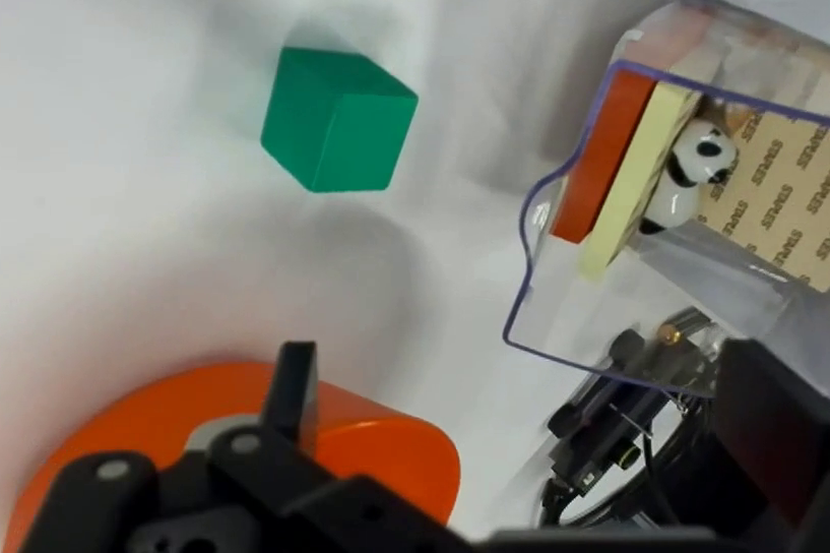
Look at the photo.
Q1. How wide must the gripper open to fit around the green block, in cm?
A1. 4

